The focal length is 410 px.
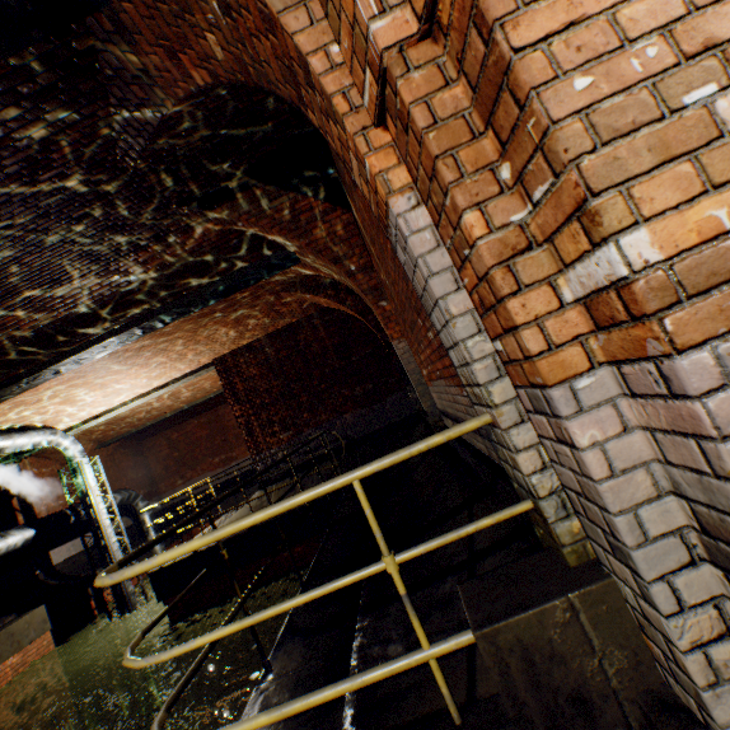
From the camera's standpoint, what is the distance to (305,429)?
11.5 meters

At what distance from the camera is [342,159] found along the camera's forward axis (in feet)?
6.85

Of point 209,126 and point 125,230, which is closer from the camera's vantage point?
point 209,126

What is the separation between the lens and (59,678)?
1105 centimetres

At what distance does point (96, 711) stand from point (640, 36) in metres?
17.2

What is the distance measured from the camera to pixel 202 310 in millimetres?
8524

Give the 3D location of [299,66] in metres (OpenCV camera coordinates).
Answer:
(-0.29, -1.32, 1.76)

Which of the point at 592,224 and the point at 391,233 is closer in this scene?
the point at 592,224

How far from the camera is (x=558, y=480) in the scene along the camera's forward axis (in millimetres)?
1469

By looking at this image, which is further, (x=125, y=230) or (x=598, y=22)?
(x=125, y=230)

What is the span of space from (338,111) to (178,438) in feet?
76.4

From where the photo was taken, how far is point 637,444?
3.70 feet

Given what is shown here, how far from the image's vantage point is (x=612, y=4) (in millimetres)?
907

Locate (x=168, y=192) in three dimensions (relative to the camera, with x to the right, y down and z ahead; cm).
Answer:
(-235, -207, 475)

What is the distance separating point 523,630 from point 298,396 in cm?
1046

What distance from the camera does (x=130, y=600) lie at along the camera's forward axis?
37.5 ft

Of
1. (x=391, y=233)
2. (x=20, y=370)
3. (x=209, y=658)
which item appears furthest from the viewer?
(x=209, y=658)

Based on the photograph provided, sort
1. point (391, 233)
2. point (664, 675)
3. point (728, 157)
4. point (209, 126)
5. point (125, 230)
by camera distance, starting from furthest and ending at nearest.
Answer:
point (125, 230)
point (209, 126)
point (391, 233)
point (664, 675)
point (728, 157)

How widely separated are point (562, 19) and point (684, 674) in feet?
5.53

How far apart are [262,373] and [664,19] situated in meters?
11.4

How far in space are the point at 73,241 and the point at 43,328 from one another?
2201 mm

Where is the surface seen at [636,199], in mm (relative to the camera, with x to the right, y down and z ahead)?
(581, -357, 881)

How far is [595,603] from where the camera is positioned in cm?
137
